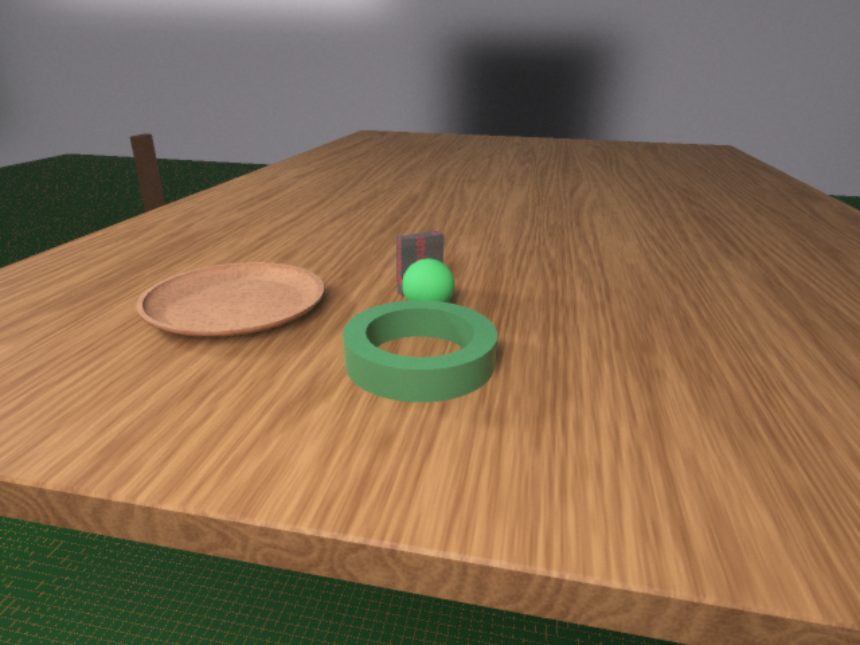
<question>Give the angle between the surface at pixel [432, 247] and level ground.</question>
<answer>around 90 degrees</answer>
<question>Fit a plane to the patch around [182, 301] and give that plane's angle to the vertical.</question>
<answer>around 89 degrees</answer>
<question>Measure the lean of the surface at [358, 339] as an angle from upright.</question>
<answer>around 89 degrees</answer>
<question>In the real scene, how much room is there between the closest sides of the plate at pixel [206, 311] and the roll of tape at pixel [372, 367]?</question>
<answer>around 5.3 cm</answer>
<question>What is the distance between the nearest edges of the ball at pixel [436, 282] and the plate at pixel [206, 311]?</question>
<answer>around 6.8 cm</answer>
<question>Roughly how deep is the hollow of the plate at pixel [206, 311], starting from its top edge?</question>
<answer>around 1.1 cm</answer>
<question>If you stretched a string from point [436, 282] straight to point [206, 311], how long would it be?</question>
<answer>around 19.2 cm</answer>
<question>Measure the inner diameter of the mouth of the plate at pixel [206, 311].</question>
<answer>around 14.1 cm</answer>
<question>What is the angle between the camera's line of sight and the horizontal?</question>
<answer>around 26 degrees</answer>
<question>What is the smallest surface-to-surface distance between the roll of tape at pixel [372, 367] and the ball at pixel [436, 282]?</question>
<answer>around 1.4 cm</answer>
